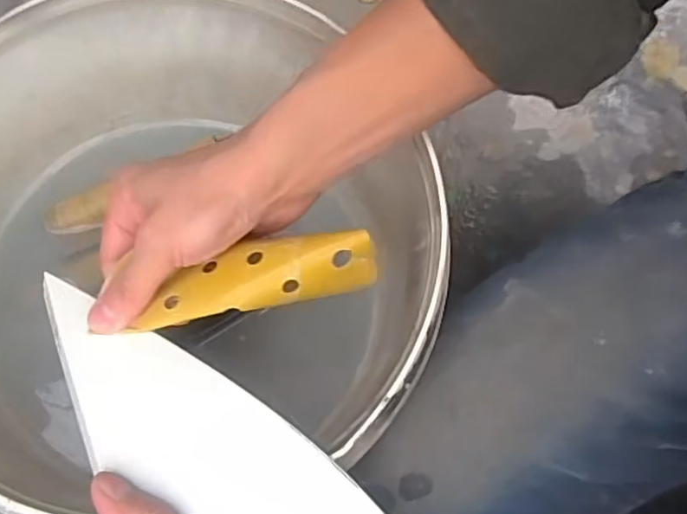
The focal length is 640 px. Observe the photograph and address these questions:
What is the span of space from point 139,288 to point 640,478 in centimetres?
28.1

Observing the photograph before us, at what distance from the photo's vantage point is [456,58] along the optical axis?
298mm

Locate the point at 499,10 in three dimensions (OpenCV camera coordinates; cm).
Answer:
(6.1, -10.0, 28.3)

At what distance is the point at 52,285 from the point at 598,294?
0.293 m

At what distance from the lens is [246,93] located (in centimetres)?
45.1

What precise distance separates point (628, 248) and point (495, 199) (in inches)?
14.55

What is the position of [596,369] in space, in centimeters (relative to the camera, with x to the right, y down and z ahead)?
(12.7, 5.9, 35.4)

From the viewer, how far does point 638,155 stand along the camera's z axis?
791 mm

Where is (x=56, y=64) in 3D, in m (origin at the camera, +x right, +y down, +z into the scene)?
(-0.185, -0.125, 0.394)

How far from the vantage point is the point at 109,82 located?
1.399 ft

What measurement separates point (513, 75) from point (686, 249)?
0.485 feet

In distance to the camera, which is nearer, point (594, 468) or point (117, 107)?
point (594, 468)

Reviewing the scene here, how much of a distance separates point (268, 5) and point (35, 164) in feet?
0.662

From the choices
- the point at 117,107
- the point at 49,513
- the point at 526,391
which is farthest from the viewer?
the point at 117,107

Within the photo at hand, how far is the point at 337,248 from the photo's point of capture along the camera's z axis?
29.8 centimetres

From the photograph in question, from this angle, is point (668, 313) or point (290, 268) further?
point (668, 313)

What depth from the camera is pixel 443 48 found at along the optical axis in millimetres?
295

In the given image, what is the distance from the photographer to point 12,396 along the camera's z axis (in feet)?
1.339

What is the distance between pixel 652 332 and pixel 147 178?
0.888 feet

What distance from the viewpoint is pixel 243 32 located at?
1.322 ft

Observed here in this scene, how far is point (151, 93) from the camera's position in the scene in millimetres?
448

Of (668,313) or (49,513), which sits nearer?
(49,513)

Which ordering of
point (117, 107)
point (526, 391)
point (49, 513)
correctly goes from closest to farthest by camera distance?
point (49, 513) → point (526, 391) → point (117, 107)
